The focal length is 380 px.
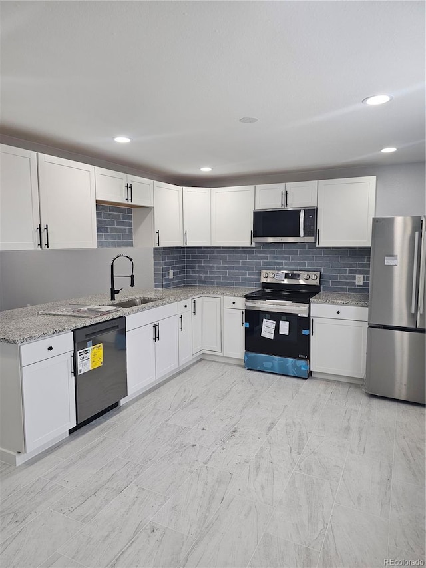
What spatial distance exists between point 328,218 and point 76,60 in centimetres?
311

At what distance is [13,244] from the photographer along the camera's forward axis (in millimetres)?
2775

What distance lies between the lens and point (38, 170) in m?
2.93

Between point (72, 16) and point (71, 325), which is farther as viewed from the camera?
point (71, 325)

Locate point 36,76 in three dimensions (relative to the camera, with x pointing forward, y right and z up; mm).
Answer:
(1939, -908, 1071)

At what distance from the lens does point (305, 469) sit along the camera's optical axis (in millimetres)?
2479

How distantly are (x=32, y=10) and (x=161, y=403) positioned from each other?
9.82ft

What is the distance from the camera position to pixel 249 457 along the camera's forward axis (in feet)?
8.60

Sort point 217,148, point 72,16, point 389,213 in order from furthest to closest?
1. point 389,213
2. point 217,148
3. point 72,16

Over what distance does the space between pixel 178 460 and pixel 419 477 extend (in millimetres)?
1562

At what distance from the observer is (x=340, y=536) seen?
6.28 ft

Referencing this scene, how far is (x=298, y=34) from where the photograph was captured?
158 cm

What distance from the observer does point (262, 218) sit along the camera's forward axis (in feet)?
14.7

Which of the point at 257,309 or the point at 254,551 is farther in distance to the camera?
the point at 257,309

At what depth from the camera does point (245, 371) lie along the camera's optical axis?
14.3ft

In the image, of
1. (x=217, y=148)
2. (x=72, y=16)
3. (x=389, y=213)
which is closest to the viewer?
(x=72, y=16)

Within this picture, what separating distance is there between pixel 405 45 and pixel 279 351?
3137mm

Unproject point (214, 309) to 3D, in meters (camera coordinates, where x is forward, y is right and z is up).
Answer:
(4.60, 0.02, -0.32)

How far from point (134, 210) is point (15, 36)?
2.75 meters

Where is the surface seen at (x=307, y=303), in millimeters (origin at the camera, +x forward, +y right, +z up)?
(4059, 1017, -208)

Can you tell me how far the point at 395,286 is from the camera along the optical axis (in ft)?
11.4

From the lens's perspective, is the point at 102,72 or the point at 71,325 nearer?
the point at 102,72

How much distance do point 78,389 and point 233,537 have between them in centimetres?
156
